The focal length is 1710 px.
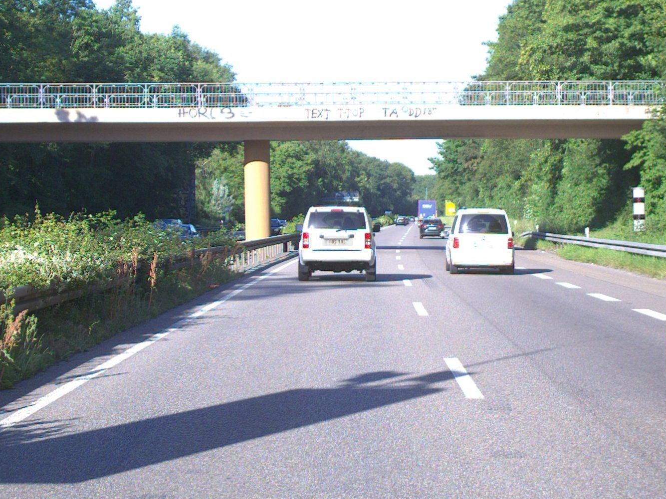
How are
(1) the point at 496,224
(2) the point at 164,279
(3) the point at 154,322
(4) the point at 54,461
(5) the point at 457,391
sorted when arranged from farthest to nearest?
(1) the point at 496,224 → (2) the point at 164,279 → (3) the point at 154,322 → (5) the point at 457,391 → (4) the point at 54,461

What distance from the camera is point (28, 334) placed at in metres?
15.0

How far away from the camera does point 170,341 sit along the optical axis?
20409 mm

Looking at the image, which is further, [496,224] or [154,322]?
[496,224]

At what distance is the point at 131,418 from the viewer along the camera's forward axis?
12.7m

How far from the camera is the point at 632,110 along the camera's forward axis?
69438 mm

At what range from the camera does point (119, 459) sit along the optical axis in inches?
417

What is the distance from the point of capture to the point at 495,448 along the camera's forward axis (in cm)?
1118

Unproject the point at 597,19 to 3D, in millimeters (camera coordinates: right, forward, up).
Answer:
(12185, 78723, 10554)

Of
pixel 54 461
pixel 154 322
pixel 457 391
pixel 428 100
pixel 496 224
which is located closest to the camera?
pixel 54 461

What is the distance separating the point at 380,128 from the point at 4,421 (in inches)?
2346

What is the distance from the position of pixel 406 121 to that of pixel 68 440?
60.6 metres

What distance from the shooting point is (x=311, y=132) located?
234 feet

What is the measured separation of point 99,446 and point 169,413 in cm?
198

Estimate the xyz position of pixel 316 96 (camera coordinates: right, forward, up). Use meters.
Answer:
(-0.67, 69.70, 6.20)

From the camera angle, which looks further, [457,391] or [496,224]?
[496,224]

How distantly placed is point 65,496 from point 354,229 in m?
29.6

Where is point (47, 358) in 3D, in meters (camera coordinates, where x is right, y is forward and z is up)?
(-2.73, 16.36, -1.04)

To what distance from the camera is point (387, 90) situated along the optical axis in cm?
7686

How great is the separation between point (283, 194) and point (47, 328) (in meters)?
56.6

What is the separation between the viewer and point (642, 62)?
254ft

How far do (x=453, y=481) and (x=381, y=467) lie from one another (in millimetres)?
591

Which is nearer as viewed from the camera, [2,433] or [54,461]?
[54,461]
